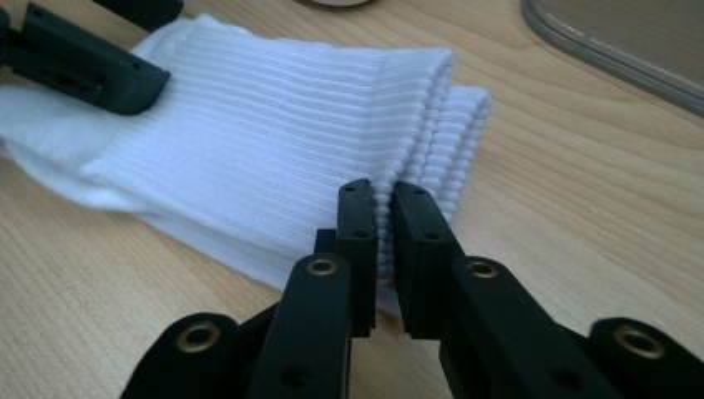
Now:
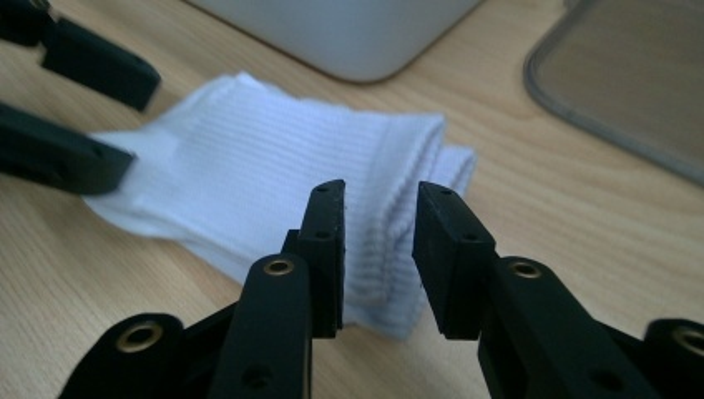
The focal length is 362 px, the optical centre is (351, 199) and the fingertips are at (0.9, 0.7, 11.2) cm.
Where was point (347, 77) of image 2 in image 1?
[321, 1]
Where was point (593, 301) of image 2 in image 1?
[586, 240]
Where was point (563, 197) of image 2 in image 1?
[559, 131]
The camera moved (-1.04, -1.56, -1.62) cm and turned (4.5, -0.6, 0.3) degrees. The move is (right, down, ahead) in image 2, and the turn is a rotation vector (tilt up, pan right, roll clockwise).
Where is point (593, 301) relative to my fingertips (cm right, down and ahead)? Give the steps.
Match in image 1: (586, 240)
Lens distortion: small
Without the rotation = (586, 240) rotated by (-4.5, 0.6, -0.3) degrees = (595, 268)
Parallax in y = 268 - 301 = -33 px
Pixels from centre = 268 - 199 = 69 px
Depth = (focal length × move down - pixels from centre × move ahead) / parallax = (362 × (-1.56) - 69 × (-1.62)) / (-33) = (-564.72 - (-111.78)) / (-33) = -452.94 / (-33) = 13.7 cm
Right of the camera = (x - centre x) × depth / focal length = (593 - 351) × 13.7 / 362 = 9.2 cm
Down from the camera = (y - centre y) × depth / focal length = (301 - 199) × 13.7 / 362 = 3.9 cm
Offset = (right, down, depth) - fingertips = (9.2, 3.9, 13.7) - (0.9, 0.7, 11.2) = (8.3, 3.2, 2.5) cm
Between the fingers? no
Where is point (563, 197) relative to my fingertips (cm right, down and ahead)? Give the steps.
Match in image 1: (559, 131)
Lens distortion: small
Without the rotation = (559, 131) rotated by (-4.5, 0.6, -0.3) degrees = (561, 159)
Parallax in y = 159 - 197 = -38 px
Pixels from centre = 159 - 199 = -40 px
Depth = (focal length × move down - pixels from centre × move ahead) / parallax = (362 × (-1.56) - (-40) × (-1.62)) / (-38) = (-564.72 - 64.8) / (-38) = -629.52 / (-38) = 16.6 cm
Right of the camera = (x - centre x) × depth / focal length = (563 - 351) × 16.6 / 362 = 9.7 cm
Down from the camera = (y - centre y) × depth / focal length = (197 - 199) × 16.6 / 362 = -0.1 cm
Offset = (right, down, depth) - fingertips = (9.7, -0.1, 16.6) - (0.9, 0.7, 11.2) = (8.8, -0.8, 5.4) cm
Between the fingers? no
